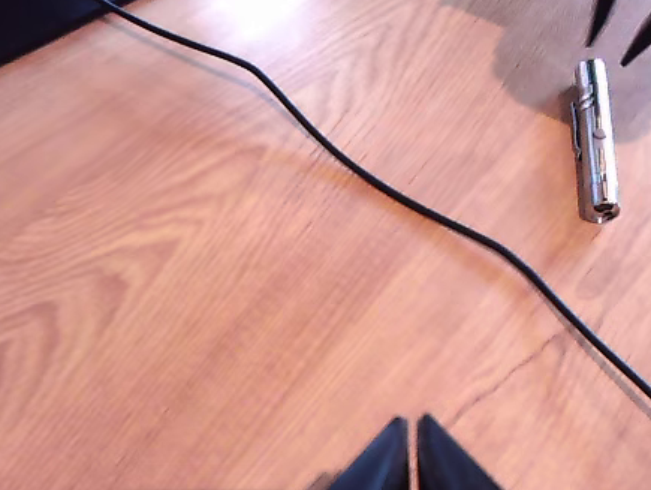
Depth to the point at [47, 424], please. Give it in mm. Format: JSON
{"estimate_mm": 282}

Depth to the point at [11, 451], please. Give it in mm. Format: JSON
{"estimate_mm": 275}

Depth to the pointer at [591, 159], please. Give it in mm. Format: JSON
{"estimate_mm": 349}

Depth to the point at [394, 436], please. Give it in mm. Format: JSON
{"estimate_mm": 115}

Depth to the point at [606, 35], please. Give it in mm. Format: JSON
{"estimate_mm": 427}

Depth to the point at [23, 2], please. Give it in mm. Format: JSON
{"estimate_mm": 438}

